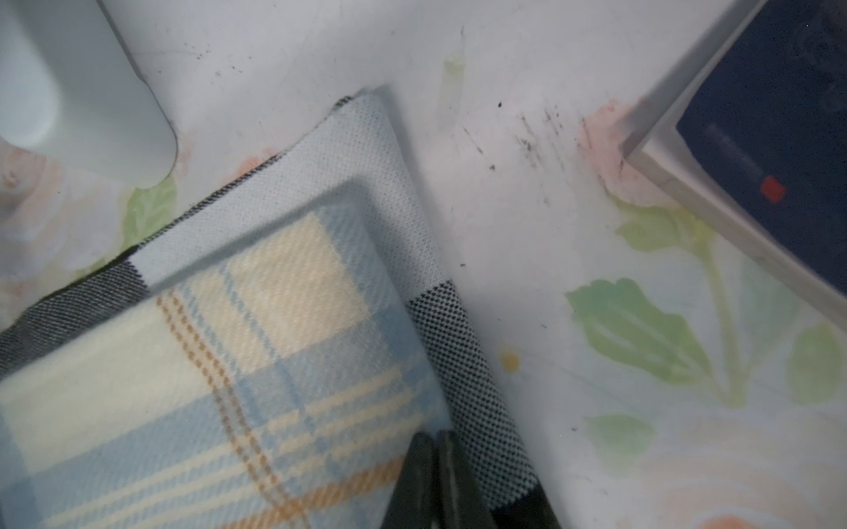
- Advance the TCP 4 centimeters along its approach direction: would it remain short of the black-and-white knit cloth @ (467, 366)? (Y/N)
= N
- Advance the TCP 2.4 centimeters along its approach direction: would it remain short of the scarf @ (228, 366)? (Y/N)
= N
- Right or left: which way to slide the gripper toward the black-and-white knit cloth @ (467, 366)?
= right
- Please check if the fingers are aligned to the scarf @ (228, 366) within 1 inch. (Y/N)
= N
